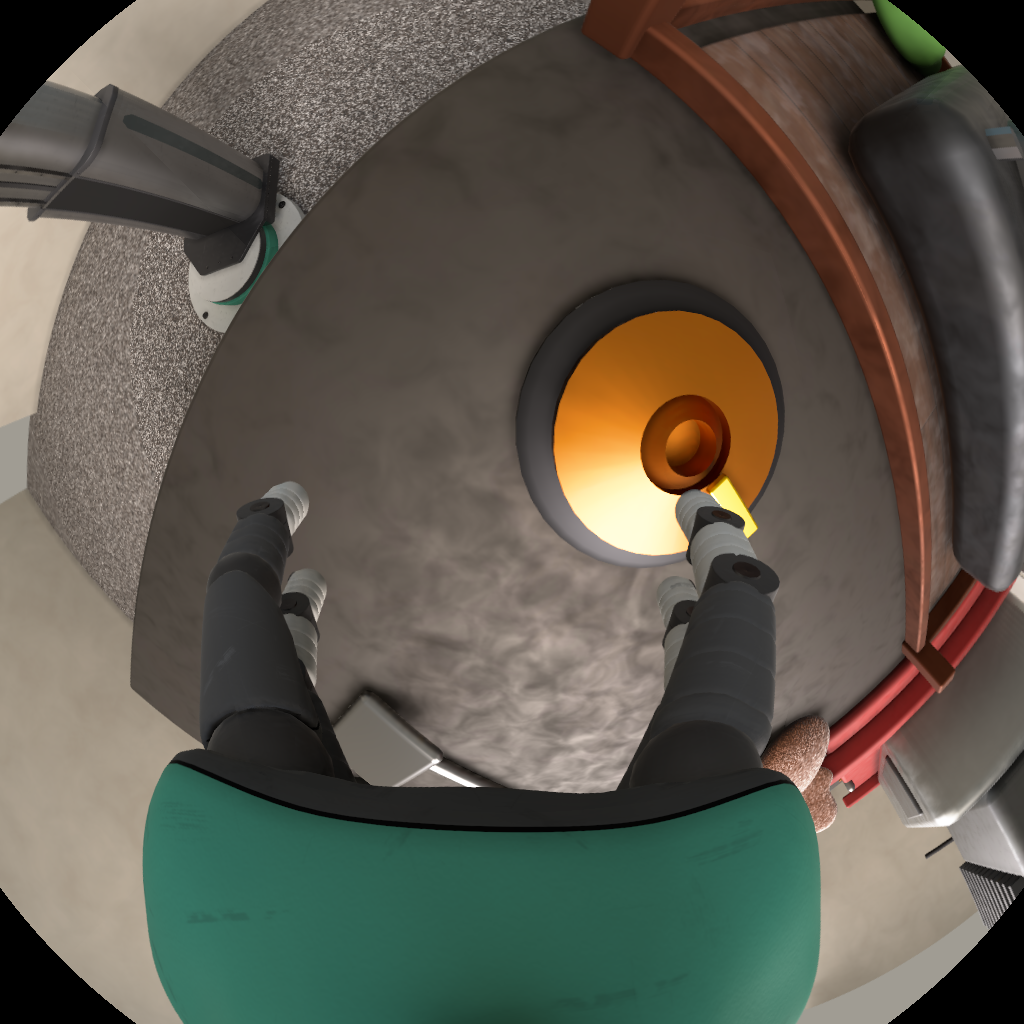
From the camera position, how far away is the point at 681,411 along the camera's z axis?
286 mm

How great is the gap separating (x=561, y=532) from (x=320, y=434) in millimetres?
252

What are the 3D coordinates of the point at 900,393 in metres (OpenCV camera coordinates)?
(0.446, -0.136, 0.261)

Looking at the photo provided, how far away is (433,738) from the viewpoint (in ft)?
1.751

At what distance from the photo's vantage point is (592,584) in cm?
41.3

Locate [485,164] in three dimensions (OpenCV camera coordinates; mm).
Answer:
(-23, -301, 234)

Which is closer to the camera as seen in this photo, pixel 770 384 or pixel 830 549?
pixel 770 384

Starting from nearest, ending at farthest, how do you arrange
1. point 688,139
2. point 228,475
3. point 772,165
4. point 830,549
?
point 772,165 < point 688,139 < point 228,475 < point 830,549

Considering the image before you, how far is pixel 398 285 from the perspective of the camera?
0.279 m

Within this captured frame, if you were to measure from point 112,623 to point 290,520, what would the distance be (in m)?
2.661

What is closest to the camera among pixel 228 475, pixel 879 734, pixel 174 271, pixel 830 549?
pixel 228 475

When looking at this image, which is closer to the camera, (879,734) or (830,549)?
(830,549)

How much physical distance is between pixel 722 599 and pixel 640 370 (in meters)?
0.256

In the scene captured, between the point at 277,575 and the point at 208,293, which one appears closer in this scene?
the point at 277,575

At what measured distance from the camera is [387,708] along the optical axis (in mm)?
465

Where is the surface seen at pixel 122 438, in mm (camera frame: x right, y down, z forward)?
(-1675, -316, 1011)

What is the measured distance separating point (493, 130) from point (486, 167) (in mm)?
44

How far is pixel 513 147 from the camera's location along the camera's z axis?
227 mm

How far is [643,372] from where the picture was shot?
278 millimetres

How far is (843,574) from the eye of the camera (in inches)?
17.39

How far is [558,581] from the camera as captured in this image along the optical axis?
409 mm

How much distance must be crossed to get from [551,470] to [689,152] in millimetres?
356

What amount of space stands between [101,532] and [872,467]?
2811 millimetres
